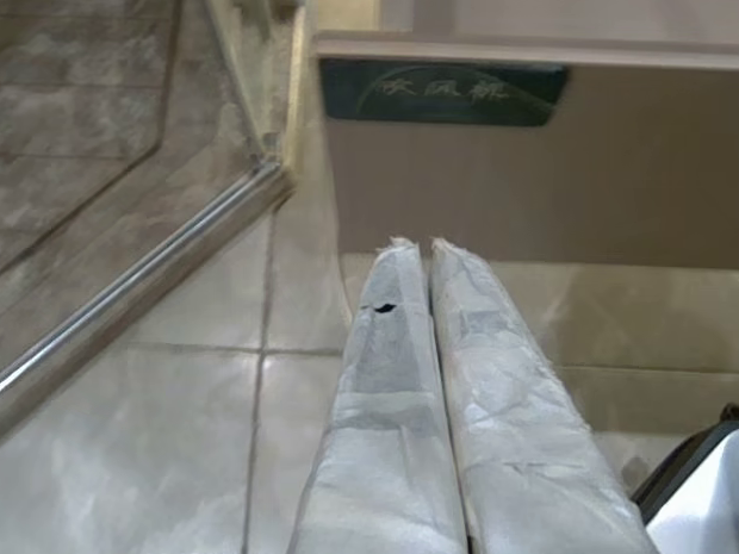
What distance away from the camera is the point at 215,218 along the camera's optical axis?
28.63 inches

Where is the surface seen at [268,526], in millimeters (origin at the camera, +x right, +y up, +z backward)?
(-90, -223, -677)

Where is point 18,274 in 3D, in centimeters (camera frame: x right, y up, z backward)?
(-33.4, 0.1, -72.8)

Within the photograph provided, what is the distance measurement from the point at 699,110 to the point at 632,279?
44.6 centimetres

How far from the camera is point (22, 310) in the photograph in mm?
706

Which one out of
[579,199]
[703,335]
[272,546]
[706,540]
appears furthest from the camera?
[703,335]

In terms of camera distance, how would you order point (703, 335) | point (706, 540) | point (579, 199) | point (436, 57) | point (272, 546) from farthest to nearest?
point (703, 335)
point (272, 546)
point (706, 540)
point (579, 199)
point (436, 57)

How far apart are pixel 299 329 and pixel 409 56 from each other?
46.7 cm

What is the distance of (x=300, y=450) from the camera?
0.699 metres

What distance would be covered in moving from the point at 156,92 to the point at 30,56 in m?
0.141

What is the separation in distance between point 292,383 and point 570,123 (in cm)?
44.5

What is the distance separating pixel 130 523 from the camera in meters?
0.675

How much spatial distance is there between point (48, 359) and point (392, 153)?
1.500ft

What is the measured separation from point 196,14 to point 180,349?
34.3 centimetres

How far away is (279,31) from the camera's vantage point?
0.788 meters

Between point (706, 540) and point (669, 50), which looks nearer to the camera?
point (669, 50)

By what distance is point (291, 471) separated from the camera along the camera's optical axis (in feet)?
2.272

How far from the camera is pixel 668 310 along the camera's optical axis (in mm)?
743

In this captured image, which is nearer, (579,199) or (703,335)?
(579,199)

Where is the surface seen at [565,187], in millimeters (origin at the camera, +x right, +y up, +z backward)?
(100, 45, -400)

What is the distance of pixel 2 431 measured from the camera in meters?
0.692

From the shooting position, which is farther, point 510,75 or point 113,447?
point 113,447

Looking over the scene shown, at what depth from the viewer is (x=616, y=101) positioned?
1.050 feet
